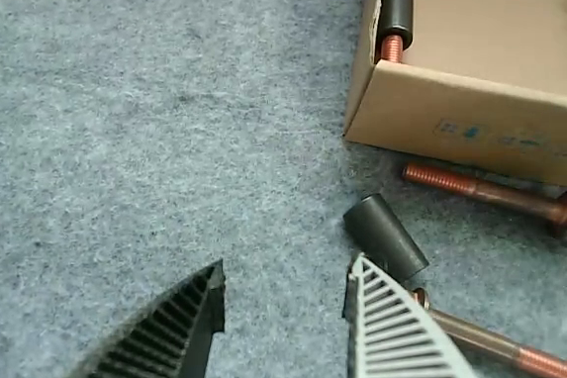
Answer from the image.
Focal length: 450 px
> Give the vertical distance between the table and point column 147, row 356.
7.9cm
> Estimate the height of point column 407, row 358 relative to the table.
7.9cm
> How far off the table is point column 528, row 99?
5.2cm
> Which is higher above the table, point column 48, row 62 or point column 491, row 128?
point column 491, row 128
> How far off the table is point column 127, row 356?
8.0cm
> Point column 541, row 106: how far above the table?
5.0cm
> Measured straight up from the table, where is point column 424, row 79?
5.1cm
